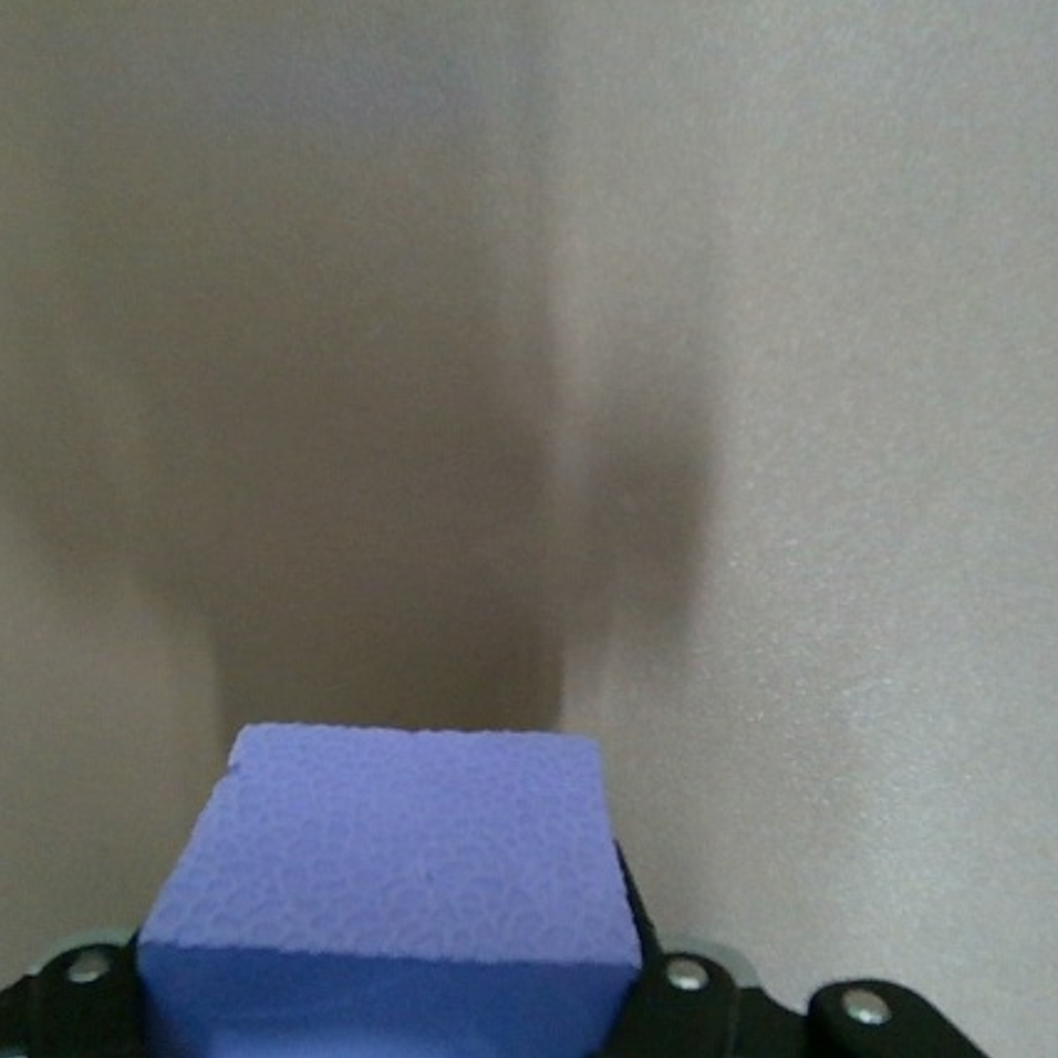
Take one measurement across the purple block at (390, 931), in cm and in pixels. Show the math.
True size ~ 5.9 cm
Opposite edges: (142, 931), (633, 931)
Size in pixels = 633 - 142 = 491 px
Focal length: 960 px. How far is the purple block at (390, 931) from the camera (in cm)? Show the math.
Distance = focal length * true size / size in pixels = 960 * 5.9 / 491 = 11.5 cm
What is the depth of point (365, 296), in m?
0.175
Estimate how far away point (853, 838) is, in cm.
18.9
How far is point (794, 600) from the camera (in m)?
0.178
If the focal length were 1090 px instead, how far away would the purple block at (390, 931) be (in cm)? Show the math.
Distance = focal length * true size / size in pixels = 1090 * 5.9 / 491 = 13.1 cm
